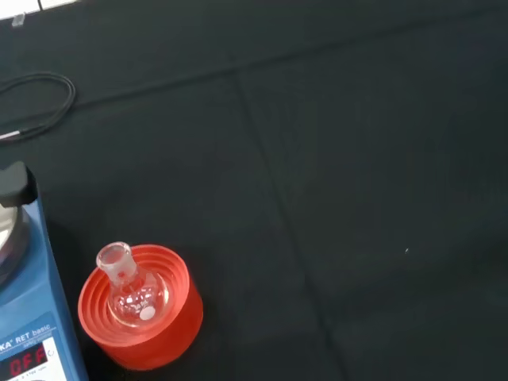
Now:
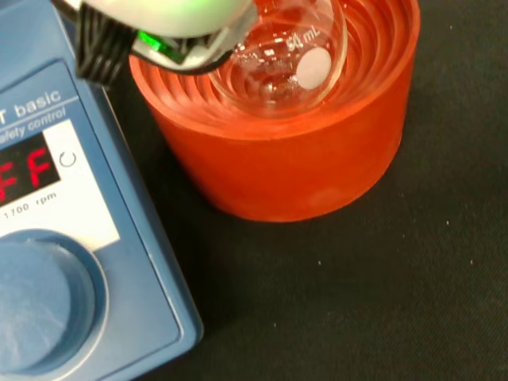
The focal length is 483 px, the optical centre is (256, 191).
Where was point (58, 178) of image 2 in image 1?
[47, 360]
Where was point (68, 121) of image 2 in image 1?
[52, 337]
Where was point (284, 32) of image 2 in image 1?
[134, 298]
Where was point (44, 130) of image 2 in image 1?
[42, 341]
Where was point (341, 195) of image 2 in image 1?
[164, 359]
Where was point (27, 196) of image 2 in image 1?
[35, 367]
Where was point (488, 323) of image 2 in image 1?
out of view
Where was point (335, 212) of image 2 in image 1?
[163, 365]
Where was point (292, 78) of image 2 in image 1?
[139, 316]
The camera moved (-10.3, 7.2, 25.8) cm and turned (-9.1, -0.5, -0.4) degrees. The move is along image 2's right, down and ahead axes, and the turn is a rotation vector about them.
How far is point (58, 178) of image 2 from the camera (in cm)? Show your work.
In image 1: (47, 360)
Lens distortion: small
Corrected for the turn = (47, 360) rotated by (9.1, 0.5, 0.4) degrees = (60, 276)
Shift in y = 276 − 178 = 98 px
Pixels from centre = 276 − 191 = 85 px
Depth = (focal length × move down − pixels from centre × move ahead) ÷ shift = (483 × 7.2 − 85 × 25.8) ÷ 98 = (3477.6 − 2193) ÷ 98 = 1284.6 ÷ 98 = 13.1 cm
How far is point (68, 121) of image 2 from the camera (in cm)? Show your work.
In image 1: (52, 337)
Lens distortion: small
Corrected for the turn = (52, 337) rotated by (9.1, 0.5, 0.4) degrees = (63, 255)
Shift in y = 255 − 121 = 134 px
Pixels from centre = 255 − 191 = 64 px
Depth = (focal length × move down − pixels from centre × move ahead) ÷ shift = (483 × 7.2 − 64 × 25.8) ÷ 134 = (3477.6 − 1651.2) ÷ 134 = 1826.4 ÷ 134 = 13.6 cm
